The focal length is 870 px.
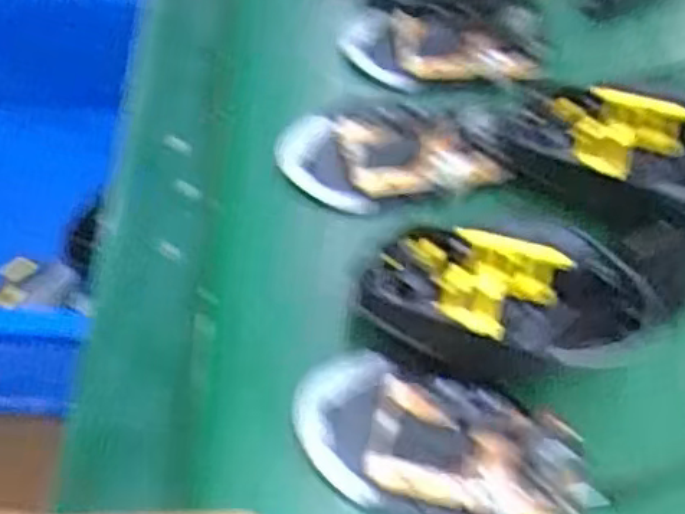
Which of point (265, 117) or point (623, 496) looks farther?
point (265, 117)

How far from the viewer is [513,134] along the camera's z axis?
0.431 m

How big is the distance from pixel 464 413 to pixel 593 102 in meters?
0.181

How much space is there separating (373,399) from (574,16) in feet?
0.938

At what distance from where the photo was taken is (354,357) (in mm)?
370

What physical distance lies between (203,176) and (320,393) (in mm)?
135

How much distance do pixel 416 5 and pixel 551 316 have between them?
8.88 inches

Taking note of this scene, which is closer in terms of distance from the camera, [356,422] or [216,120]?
[356,422]

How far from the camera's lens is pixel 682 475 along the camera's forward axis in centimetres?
34.1

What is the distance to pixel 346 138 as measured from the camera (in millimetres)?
443

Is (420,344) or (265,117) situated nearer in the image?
(420,344)

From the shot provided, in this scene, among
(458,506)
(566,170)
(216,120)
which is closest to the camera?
(458,506)

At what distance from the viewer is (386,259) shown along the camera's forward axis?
1.266 feet

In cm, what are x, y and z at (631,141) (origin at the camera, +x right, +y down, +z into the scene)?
(14.3, -5.7, 43.6)

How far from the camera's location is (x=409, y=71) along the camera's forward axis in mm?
480

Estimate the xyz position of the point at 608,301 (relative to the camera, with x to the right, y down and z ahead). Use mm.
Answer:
(108, 18, 358)

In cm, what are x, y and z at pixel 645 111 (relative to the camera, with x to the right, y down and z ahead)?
(14.8, -7.1, 43.2)

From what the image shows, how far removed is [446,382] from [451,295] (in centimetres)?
4.2

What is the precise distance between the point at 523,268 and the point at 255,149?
0.153 meters

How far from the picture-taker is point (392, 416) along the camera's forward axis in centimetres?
34.4

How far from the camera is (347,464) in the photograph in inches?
13.28

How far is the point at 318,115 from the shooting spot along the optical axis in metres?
0.456

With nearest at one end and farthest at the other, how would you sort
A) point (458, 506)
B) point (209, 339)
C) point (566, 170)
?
point (458, 506)
point (209, 339)
point (566, 170)
